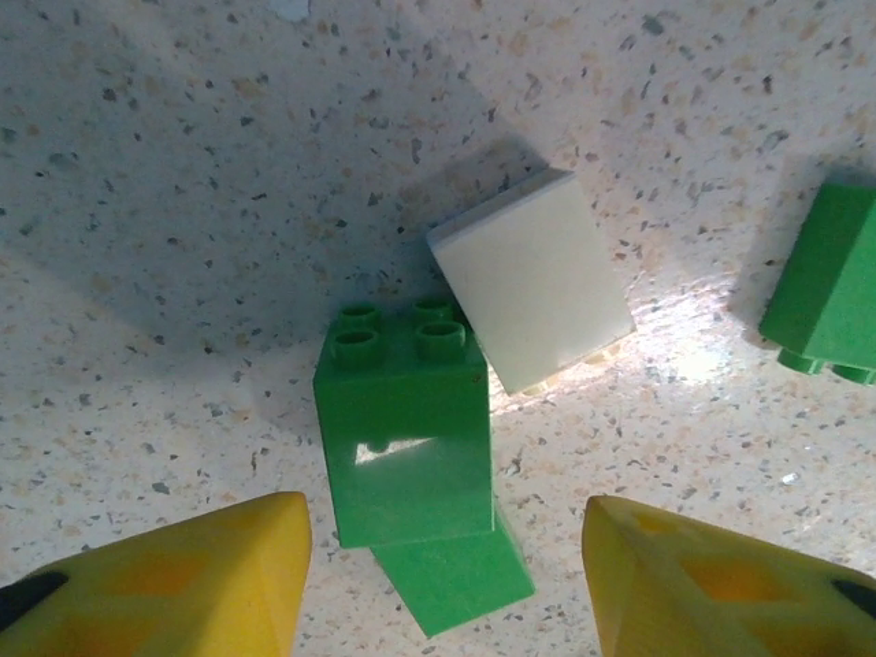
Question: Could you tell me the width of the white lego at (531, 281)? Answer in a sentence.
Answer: A gripper closing on the white lego at (531, 281) needs an opening of about 3.1 cm.

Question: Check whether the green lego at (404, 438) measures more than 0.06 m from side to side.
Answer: No.

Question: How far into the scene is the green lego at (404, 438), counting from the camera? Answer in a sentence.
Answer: The green lego at (404, 438) is at a depth of 10.0 cm.

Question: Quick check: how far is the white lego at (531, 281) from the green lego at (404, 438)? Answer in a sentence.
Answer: The distance from the white lego at (531, 281) to the green lego at (404, 438) is 4.0 cm.

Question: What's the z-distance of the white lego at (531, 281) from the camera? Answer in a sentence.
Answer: The camera is separated from the white lego at (531, 281) by 10.8 cm.

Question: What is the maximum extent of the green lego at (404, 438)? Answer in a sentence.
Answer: The longest side of the green lego at (404, 438) is approximately 4.7 cm.

